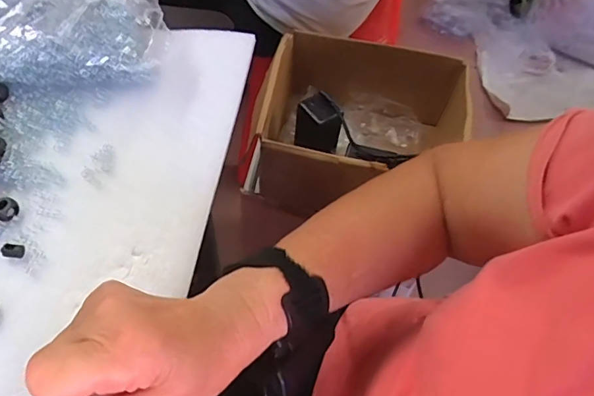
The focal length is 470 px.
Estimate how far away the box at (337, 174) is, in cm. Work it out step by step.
Edge pixels: (253, 125), (473, 125)
True size ~ 33.5 cm
Apparent size = 473 - 253 = 220 px
Distance from the camera = focal length * true size / apparent size = 470 * 33.5 / 220 = 71.6 cm
